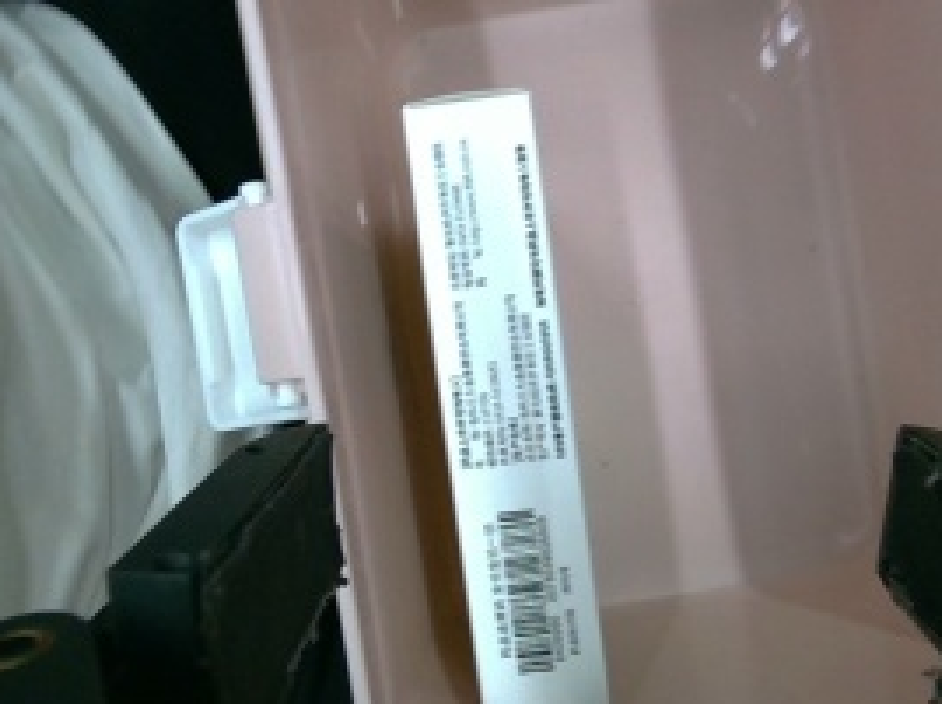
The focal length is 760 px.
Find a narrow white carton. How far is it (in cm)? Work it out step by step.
Position in the image: (502, 404)
Edge pixels: (444, 420), (572, 402)
Size in pixels = sqrt((572 - 444)**2 + (420 - 402)**2) = 129 px
True size ~ 2.9 cm
Distance = focal length * true size / size in pixels = 760 * 2.9 / 129 = 17.1 cm
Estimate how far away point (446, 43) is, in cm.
25.5
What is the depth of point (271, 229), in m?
0.136
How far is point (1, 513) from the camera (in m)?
0.241
